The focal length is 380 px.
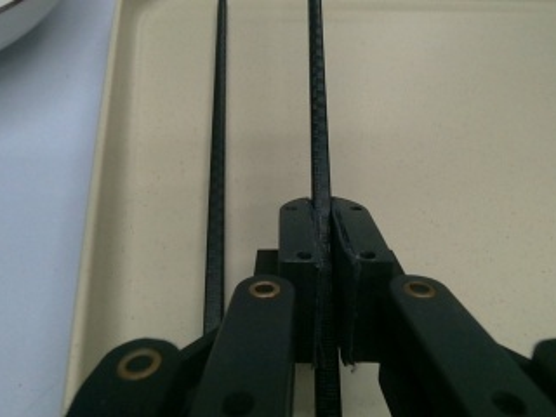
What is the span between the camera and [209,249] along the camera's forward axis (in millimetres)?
115

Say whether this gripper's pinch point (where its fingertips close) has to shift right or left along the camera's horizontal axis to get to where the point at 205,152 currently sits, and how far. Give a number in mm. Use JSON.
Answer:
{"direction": "left", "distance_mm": 37}

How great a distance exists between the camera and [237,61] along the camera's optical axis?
0.551 ft

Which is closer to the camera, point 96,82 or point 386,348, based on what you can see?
point 386,348

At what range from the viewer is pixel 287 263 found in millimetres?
77

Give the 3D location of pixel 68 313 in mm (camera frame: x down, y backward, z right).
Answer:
(29, -104, -58)

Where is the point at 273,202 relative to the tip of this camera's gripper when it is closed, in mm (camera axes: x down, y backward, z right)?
(-8, -14, -13)

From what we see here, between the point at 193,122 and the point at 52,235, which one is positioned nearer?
the point at 52,235

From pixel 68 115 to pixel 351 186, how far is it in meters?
0.111

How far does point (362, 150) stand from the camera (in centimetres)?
14.5

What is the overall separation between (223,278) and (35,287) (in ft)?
0.184

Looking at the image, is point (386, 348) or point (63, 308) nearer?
point (386, 348)

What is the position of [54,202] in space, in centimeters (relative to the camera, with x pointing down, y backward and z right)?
(-0.2, -12.2, -7.3)

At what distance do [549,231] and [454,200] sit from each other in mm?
35

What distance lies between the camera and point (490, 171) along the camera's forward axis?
0.146m

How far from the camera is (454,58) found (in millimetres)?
188

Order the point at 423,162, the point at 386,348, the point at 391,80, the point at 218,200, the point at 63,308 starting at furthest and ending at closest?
the point at 391,80 > the point at 423,162 > the point at 218,200 > the point at 63,308 > the point at 386,348

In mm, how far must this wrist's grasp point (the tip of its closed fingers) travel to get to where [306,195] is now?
19

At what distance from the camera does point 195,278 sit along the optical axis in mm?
108

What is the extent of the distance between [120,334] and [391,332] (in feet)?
0.231

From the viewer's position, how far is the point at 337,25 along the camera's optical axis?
0.194 metres

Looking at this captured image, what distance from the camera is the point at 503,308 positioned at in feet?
0.375

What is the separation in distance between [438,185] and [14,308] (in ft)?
0.466

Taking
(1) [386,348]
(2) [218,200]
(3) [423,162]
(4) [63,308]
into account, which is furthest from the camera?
(3) [423,162]

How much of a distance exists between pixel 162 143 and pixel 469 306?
0.380 ft

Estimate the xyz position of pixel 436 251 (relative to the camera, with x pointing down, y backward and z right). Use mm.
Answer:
(14, -123, 52)

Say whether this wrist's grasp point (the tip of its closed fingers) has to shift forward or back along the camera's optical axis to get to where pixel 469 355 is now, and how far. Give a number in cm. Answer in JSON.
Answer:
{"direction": "back", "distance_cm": 5.7}
